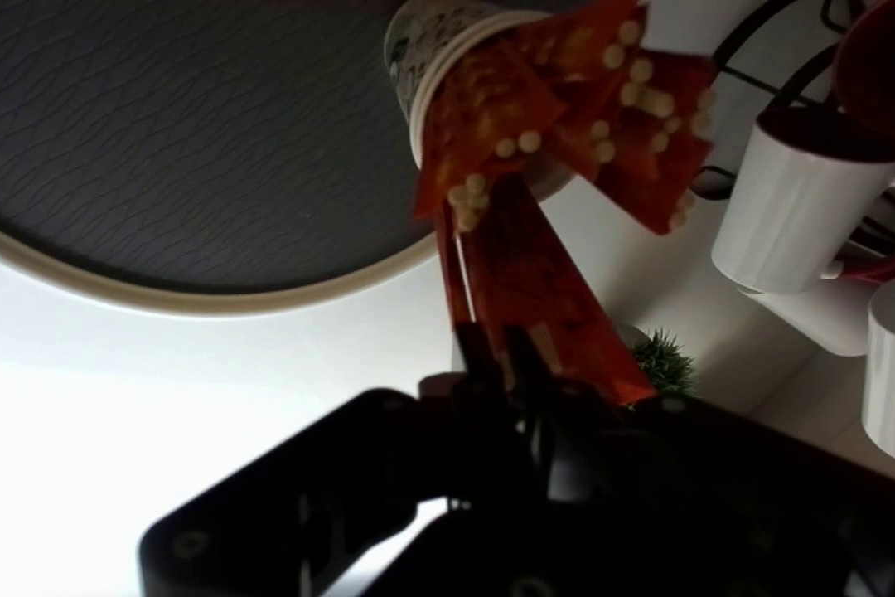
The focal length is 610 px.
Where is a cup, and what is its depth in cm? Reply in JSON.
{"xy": [821, 167], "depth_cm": 37.2}
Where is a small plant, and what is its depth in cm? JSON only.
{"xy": [662, 361], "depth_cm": 59.2}
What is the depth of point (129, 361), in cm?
43.6
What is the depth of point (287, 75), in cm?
33.6
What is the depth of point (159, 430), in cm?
49.6
